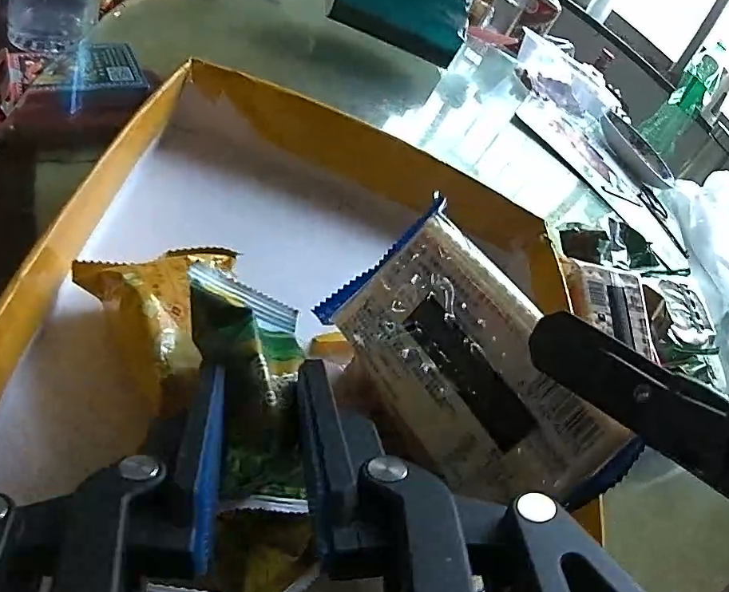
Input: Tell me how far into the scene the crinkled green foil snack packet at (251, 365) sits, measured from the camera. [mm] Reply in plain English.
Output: Seen from the camera, the crinkled green foil snack packet at (251, 365) lies at a depth of 117 mm.
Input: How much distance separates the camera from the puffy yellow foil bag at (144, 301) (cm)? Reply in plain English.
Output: Relative to the camera, the puffy yellow foil bag at (144, 301) sits at a depth of 14.2 cm.
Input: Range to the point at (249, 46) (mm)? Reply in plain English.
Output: Relative to the camera, the point at (249, 46) sits at a depth of 364 mm.
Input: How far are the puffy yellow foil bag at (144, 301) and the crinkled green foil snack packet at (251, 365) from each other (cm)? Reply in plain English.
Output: The puffy yellow foil bag at (144, 301) and the crinkled green foil snack packet at (251, 365) sit about 5.0 cm from each other.
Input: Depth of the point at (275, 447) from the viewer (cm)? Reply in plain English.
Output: From the viewpoint of this photo, the point at (275, 447) is 11.0 cm away.
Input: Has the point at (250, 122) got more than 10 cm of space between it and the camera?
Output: yes
